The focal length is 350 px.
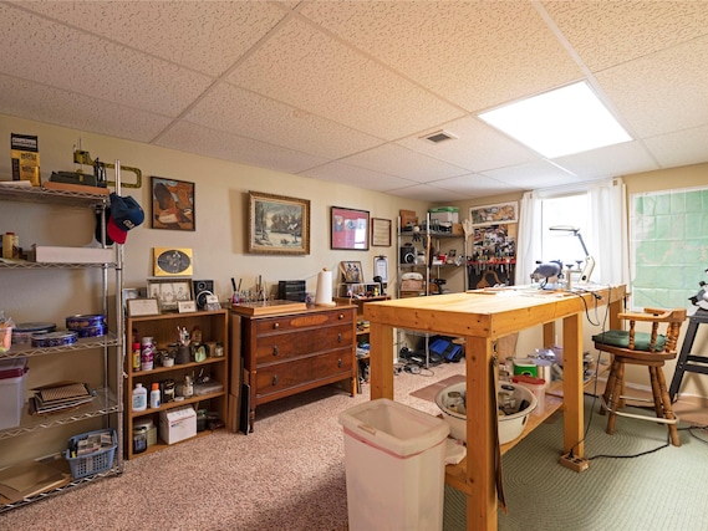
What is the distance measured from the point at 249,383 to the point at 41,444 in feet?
4.13

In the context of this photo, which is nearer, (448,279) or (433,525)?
(433,525)

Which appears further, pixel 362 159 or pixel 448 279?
pixel 448 279

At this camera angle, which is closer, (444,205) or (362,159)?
(362,159)

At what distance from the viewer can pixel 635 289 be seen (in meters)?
3.41

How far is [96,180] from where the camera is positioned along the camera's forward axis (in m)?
2.11

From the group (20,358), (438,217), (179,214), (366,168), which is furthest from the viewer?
(438,217)

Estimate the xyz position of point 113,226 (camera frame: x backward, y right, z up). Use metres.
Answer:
(-2.08, -1.43, 0.23)

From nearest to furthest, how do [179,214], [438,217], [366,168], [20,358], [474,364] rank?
1. [474,364]
2. [20,358]
3. [179,214]
4. [366,168]
5. [438,217]

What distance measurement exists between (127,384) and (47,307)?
0.69m

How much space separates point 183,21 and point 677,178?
4.10 meters

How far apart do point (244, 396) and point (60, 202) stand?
177cm

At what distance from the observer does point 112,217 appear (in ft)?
6.74

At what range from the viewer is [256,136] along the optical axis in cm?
243

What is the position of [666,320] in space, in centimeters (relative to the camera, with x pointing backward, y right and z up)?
(-213, 195, -34)

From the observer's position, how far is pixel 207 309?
2.66m

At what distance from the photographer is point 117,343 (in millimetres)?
2113

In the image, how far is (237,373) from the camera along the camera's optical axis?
2.65m

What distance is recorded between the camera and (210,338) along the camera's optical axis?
2856mm

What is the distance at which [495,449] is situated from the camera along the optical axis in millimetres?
1328

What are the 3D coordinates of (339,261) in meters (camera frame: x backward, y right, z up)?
(-3.86, -0.16, 0.04)

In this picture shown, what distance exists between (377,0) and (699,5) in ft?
3.70

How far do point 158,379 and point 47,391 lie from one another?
66 centimetres
